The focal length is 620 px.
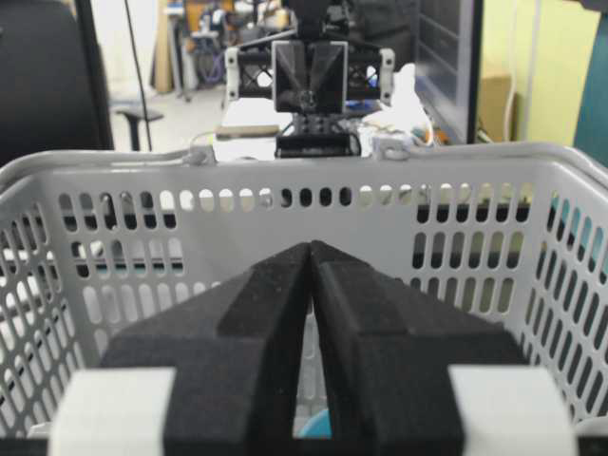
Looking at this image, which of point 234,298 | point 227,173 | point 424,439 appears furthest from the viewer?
point 227,173

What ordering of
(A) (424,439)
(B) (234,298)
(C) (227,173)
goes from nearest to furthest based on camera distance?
(A) (424,439)
(B) (234,298)
(C) (227,173)

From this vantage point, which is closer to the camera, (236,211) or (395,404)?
(395,404)

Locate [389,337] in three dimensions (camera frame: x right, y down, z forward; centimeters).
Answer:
(1.3, 1.4, 8.6)

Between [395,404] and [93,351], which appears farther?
[93,351]

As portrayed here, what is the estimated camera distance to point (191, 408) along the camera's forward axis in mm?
79

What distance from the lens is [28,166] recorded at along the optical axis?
415 millimetres

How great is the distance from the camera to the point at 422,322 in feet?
0.301

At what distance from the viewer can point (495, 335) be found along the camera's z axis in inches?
3.39

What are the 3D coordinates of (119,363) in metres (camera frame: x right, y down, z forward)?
(-0.024, 0.017, 0.081)

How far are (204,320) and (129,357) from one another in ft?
0.048

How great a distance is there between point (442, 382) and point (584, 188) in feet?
1.149

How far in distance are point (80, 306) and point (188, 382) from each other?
1.364ft

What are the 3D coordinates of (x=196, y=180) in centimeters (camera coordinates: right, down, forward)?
(-7.2, -3.9, 42.5)

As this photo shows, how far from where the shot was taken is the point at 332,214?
44.0 centimetres

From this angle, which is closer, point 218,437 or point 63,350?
point 218,437

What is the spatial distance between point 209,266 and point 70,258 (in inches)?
3.96

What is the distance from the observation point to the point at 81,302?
46.5 centimetres

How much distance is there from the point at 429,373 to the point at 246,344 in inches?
0.98

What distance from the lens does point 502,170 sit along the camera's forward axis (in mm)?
427

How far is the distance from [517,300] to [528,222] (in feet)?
0.211

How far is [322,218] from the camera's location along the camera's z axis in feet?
1.447

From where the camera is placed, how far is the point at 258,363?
83 millimetres
